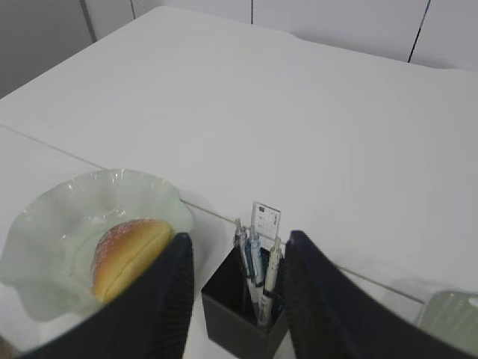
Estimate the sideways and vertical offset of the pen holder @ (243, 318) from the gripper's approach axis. right 0.01 metres, then down 0.18 metres
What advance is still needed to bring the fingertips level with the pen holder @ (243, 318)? about 0.14 metres
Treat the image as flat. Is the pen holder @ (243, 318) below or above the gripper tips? below
